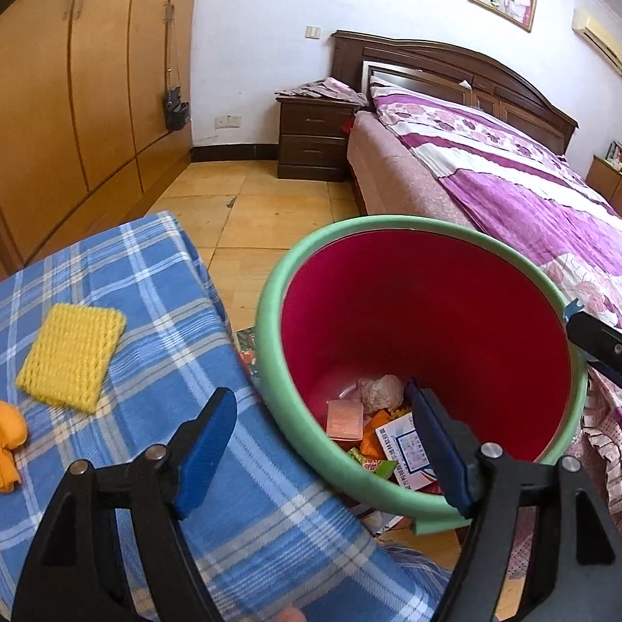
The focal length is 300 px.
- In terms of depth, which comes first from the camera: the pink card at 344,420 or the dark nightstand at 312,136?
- The pink card
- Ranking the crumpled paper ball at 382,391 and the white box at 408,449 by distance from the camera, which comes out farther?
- The crumpled paper ball
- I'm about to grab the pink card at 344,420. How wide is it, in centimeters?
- 5 centimeters
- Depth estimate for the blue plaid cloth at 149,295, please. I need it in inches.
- 8 inches
